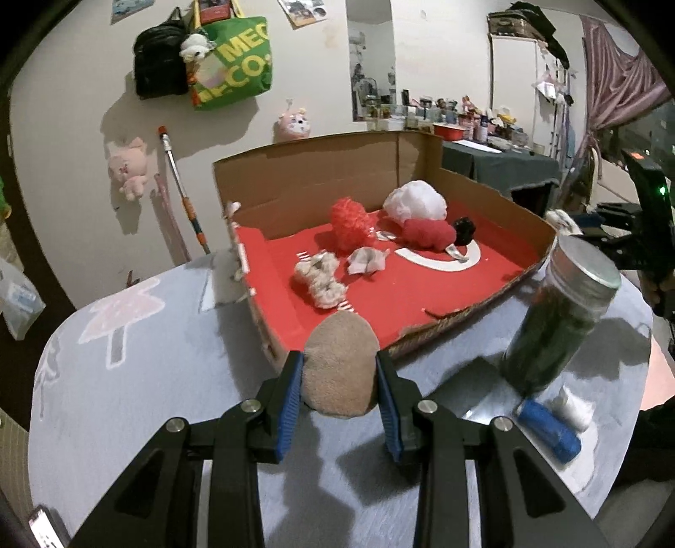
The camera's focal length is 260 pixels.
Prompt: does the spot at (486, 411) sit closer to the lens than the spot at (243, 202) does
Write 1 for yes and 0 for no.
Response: 1

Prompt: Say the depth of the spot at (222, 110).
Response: From where the picture was taken, the spot at (222, 110) is about 81.3 cm away.

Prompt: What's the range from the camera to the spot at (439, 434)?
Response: From where the picture was taken, the spot at (439, 434) is about 6.4 cm away.

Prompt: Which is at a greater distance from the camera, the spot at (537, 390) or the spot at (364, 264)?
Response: From the camera's viewpoint, the farther of the spot at (537, 390) and the spot at (364, 264) is the spot at (364, 264).

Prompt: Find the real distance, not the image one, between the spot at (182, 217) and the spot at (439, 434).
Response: The real-world distance between the spot at (182, 217) and the spot at (439, 434) is approximately 125.6 cm.

